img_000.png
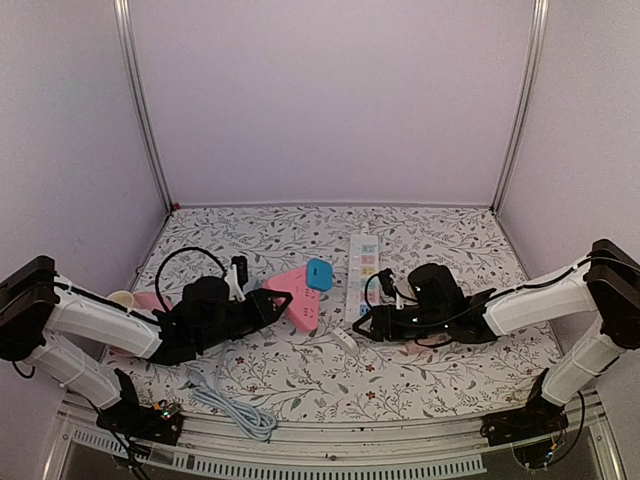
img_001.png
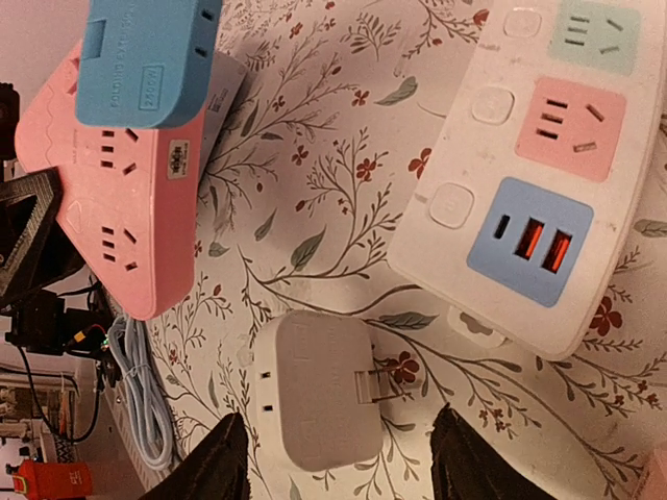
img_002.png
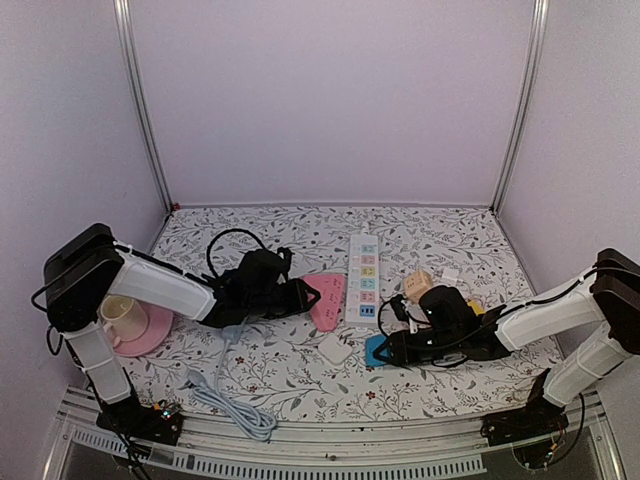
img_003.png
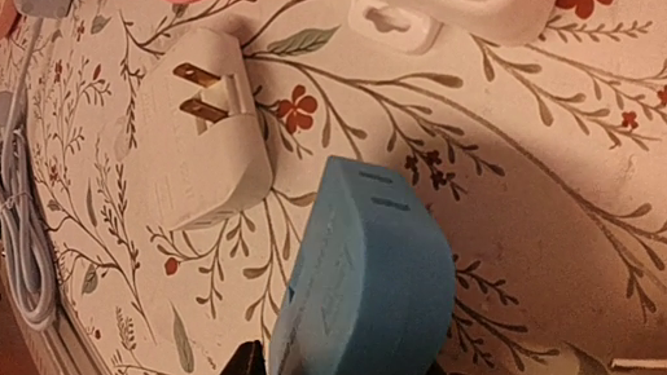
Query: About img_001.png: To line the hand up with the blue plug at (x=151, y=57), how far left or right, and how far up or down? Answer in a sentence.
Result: Jog 2.3in to the left and 4.0in up.
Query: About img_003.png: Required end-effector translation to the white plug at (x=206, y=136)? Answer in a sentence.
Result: The white plug at (x=206, y=136) is 1.5in to the left, 1.1in up and 2.5in forward.
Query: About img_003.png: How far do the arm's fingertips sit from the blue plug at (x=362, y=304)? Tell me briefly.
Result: My estimate: 1.7in.
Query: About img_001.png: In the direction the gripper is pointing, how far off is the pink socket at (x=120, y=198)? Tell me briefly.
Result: About 2.4in along the axis.
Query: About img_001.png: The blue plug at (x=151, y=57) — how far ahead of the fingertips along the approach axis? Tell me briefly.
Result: 1.7in or so.
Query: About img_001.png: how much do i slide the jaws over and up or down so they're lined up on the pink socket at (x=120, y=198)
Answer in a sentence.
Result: The offset is 3.5in to the left and 2.1in up.
